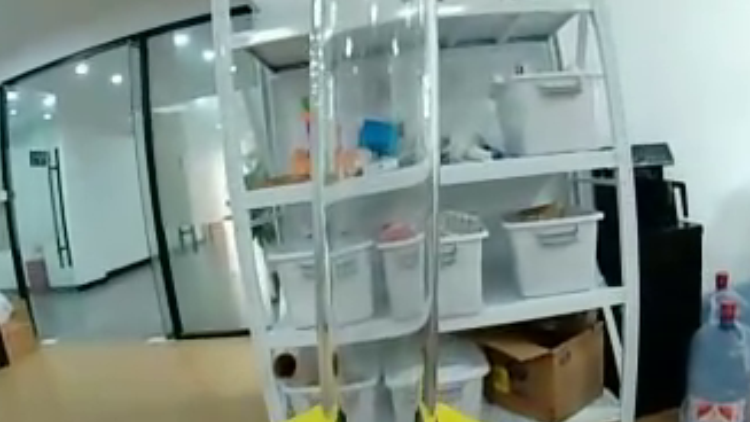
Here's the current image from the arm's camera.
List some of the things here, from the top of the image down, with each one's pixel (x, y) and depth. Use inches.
1. white plastic storage bin: [537, 111], 51.3 in
2. white metal shelf: [597, 159], 51.2 in
3. white plastic storage bin: [551, 255], 53.5 in
4. white metal shelf: [503, 306], 53.3 in

